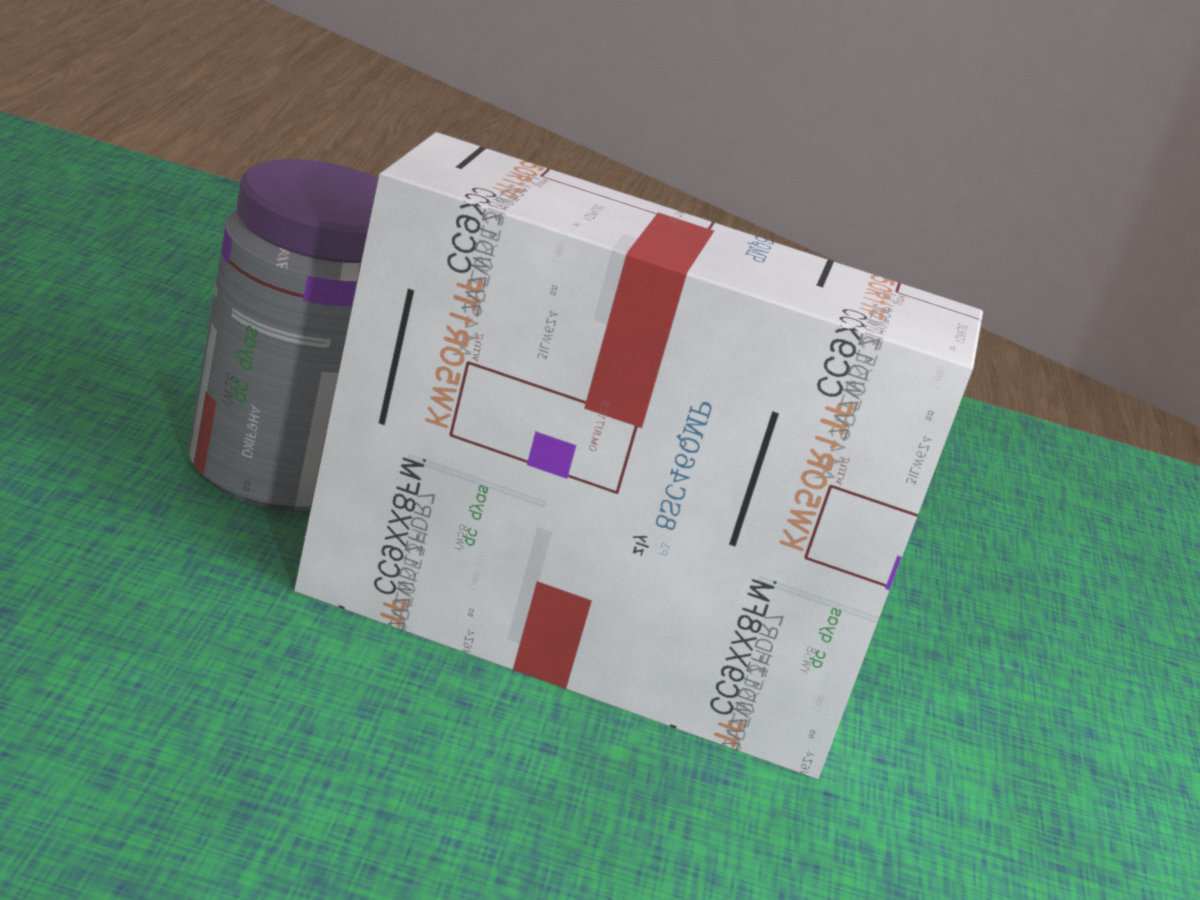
The box @ (628, 447) is at a depth of 62.0cm.
The range from the camera to the jar @ (279, 329) is 68.2cm.
The distance between the lens and the spot at pixel (1093, 355) is 364.7cm.
From where the picture was taken, the spot at pixel (475, 361) is about 62.1cm away.
The distance from the camera to the spot at pixel (1010, 395) is 347.1cm.
